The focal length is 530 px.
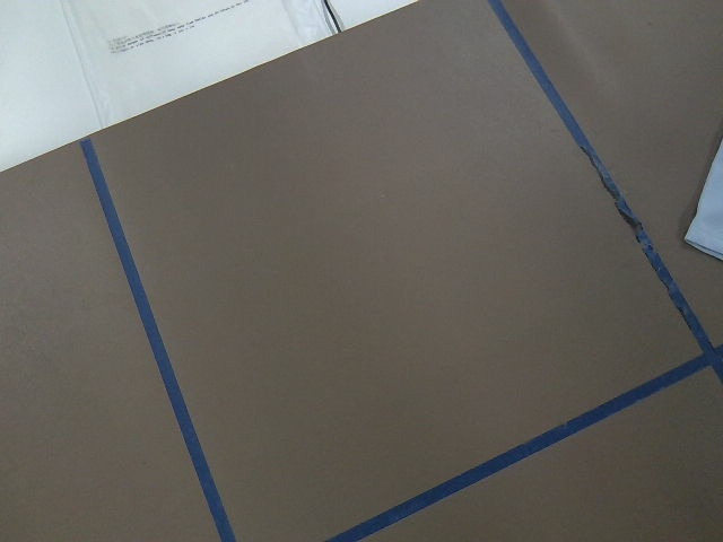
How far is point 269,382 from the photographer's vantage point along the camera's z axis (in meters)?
0.419

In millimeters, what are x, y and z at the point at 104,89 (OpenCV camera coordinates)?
(-287, -205, 583)

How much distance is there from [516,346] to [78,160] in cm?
41.3

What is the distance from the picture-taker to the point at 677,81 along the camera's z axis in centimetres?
47.6

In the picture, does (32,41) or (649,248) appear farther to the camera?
(32,41)

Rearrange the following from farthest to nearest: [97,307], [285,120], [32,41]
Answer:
[32,41]
[285,120]
[97,307]

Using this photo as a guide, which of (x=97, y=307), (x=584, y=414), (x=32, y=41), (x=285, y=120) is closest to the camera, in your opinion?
(x=584, y=414)

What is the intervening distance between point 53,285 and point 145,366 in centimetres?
10.9

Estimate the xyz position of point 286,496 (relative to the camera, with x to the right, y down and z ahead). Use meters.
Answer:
(-0.058, 0.169, 0.399)

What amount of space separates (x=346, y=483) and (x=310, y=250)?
0.618ft

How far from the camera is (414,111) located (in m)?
0.475

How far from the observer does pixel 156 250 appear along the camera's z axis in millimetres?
448

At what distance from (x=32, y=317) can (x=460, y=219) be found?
0.368 meters

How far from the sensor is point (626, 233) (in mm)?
443

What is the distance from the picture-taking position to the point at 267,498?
1.308 ft

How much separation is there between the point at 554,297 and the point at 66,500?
16.36 inches

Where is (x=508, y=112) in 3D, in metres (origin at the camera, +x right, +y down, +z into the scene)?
(0.132, -0.145, 0.472)

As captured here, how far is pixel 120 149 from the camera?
47.2cm

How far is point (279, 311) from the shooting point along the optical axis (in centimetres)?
43.3

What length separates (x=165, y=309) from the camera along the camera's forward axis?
0.436 metres

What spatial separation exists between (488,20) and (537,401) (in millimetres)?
350

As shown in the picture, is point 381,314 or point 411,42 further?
point 411,42

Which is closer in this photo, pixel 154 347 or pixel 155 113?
pixel 154 347
